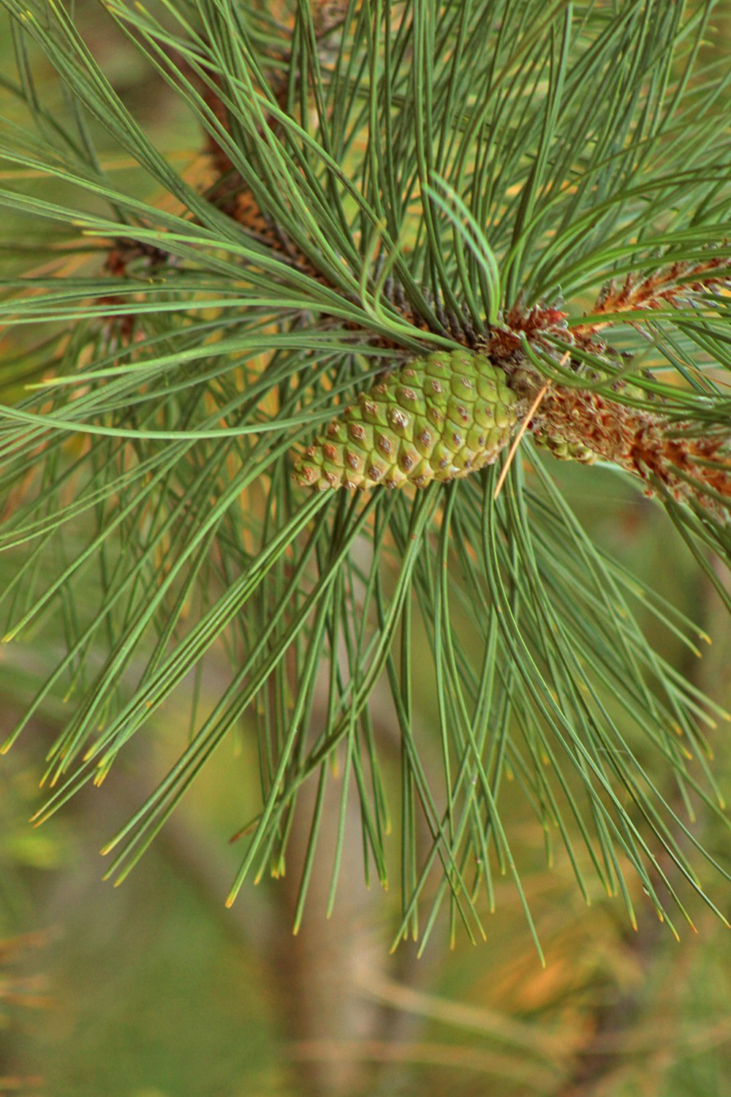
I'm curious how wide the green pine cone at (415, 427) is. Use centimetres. A gripper closing on the green pine cone at (415, 427) needs an opening of about 2.9cm.
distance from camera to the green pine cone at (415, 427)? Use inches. The camera is separated from the green pine cone at (415, 427) by 13.7in.
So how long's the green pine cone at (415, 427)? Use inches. The real-world length of the green pine cone at (415, 427) comes to approximately 2.2in.
